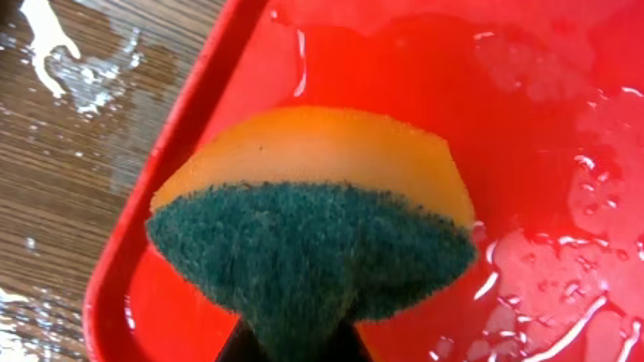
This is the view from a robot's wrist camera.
### Is the distance from the camera to the spot at (350,37) smaller than the distance from the camera to the spot at (589,261)?
yep

### Along the viewing direction, how far away is the spot at (88,323)? Answer in a sentence.
The camera is separated from the spot at (88,323) by 17.9 centimetres.

### From the viewpoint of this shot, is the spot at (278,248) under 3.3 centimetres away?
nope

### What distance separates the spot at (234,283) from the spot at (589,261)? Answer in a sentence.
Taking depth into account, the spot at (234,283) and the spot at (589,261) are 21.8 centimetres apart.

### Distance from camera: which is greater, the spot at (18,280) or the spot at (615,98)? Answer in a sentence.
In terms of distance to the camera, between the spot at (18,280) and the spot at (615,98) the larger belongs to the spot at (615,98).

